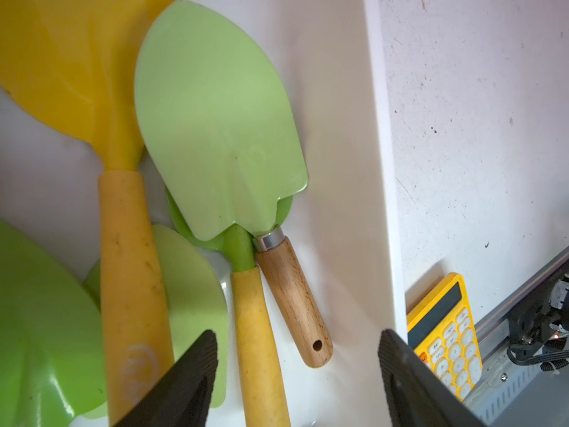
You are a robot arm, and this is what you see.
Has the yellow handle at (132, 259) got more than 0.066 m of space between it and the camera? yep
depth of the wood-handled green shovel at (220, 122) 11.6 cm
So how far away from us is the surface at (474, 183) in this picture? 21.6 cm
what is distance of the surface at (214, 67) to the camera 10.9 cm
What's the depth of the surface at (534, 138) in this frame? 24.1 cm
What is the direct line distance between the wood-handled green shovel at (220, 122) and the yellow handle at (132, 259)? 6.8 cm
